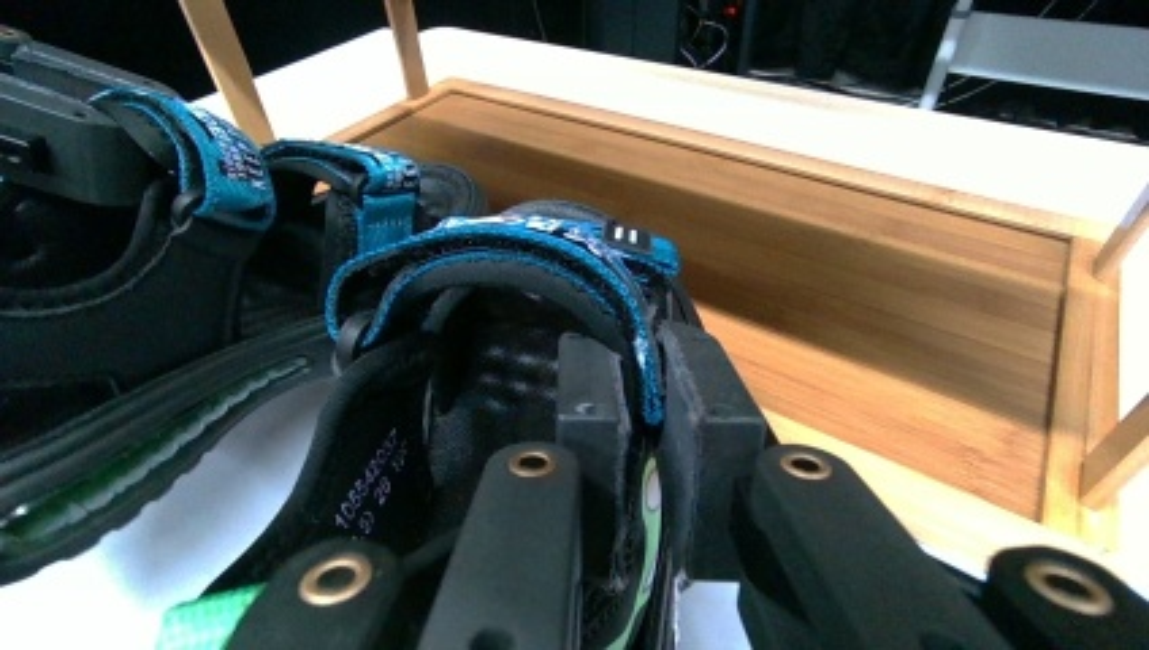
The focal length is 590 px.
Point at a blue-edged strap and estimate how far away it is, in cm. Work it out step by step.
Location: (177, 131)
Endpoints: (140, 88), (266, 226)
Apparent size = sqrt((266 - 140)^2 + (226 - 88)^2) = 187 px
Real size: about 4.8 cm
Distance = focal length * real size / apparent size = 590 * 4.8 / 187 = 15.1 cm
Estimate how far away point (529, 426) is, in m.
0.129
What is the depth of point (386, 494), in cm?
9.8
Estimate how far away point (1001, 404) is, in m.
0.224
